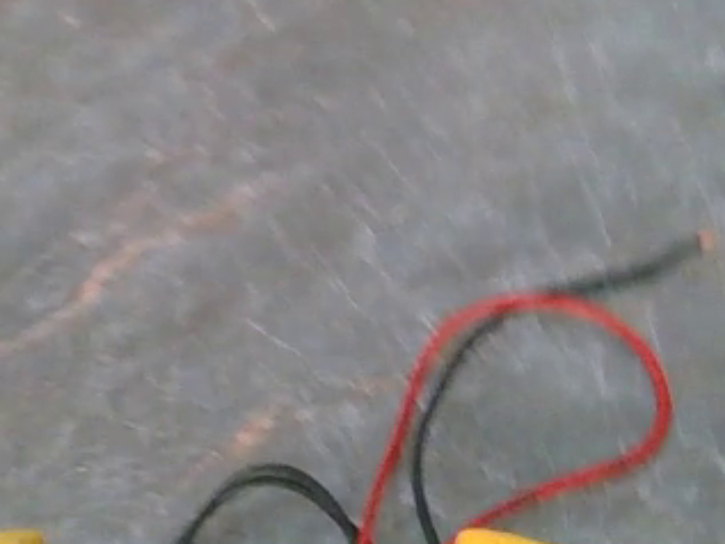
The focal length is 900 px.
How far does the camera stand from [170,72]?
41.8cm

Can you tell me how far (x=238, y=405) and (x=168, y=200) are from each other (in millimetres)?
109

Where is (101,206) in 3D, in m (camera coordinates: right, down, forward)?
(-0.118, -0.029, 0.392)

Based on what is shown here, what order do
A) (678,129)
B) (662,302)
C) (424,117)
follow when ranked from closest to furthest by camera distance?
(662,302) < (678,129) < (424,117)

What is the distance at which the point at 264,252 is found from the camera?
34.0 cm

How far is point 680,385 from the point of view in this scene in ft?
0.839

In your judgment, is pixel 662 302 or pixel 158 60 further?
pixel 158 60

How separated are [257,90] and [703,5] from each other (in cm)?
17.6

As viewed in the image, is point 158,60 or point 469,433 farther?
point 158,60

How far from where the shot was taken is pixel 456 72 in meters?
0.343

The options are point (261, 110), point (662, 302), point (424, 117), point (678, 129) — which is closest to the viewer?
point (662, 302)

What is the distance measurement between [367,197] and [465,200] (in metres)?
0.038

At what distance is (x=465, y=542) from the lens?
0.091m

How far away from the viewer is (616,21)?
1.065 feet

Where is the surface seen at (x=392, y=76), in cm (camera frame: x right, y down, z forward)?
(1.1, -7.8, 35.6)

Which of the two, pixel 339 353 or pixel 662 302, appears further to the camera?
pixel 339 353

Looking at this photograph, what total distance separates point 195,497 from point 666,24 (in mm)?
226

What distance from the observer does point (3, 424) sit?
1.156 feet

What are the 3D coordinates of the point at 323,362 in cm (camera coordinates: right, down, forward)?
(-1.4, 3.0, 30.5)

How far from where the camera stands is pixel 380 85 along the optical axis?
0.356 metres

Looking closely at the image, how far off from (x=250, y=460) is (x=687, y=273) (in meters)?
0.147

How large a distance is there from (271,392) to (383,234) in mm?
68

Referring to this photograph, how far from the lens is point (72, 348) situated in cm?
35.7
